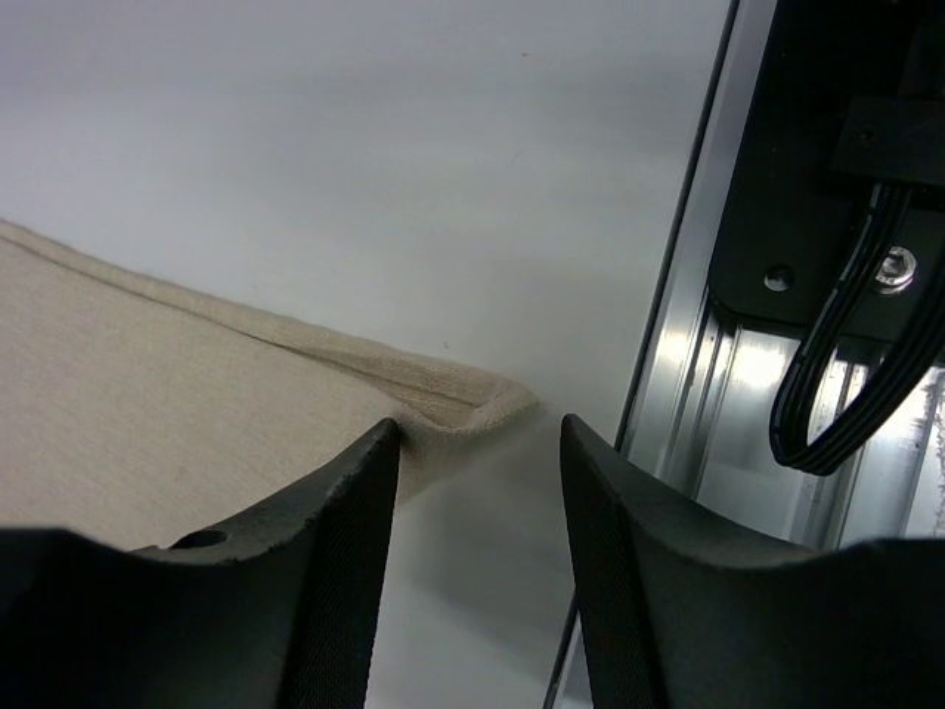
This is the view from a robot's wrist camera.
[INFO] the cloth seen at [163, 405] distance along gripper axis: 4.4 centimeters.
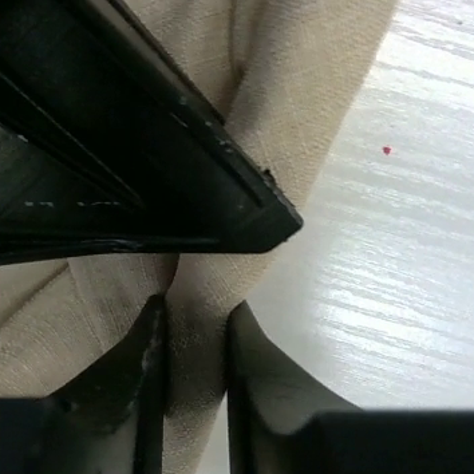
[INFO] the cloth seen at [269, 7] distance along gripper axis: 3.9 centimeters.
